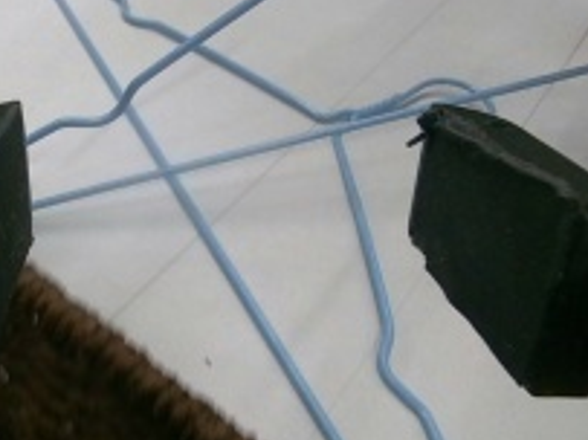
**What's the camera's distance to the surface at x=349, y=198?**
Approximately 33.1 cm.

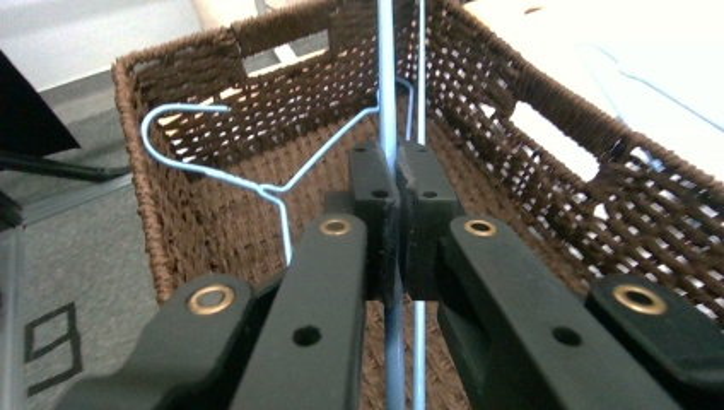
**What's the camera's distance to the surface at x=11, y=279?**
Approximately 102.5 cm.

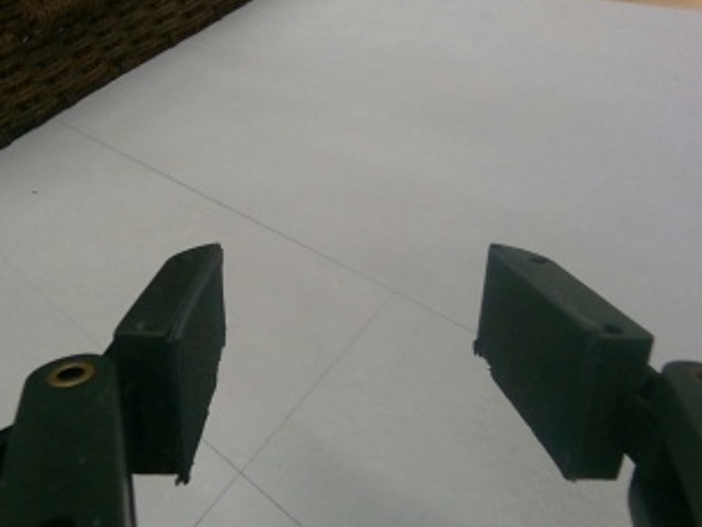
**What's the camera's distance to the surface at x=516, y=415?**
Approximately 17.2 cm.

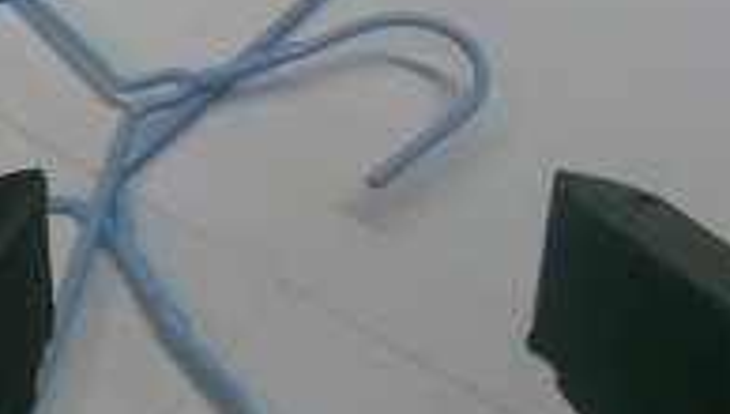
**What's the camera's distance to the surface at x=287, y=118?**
Approximately 23.6 cm.

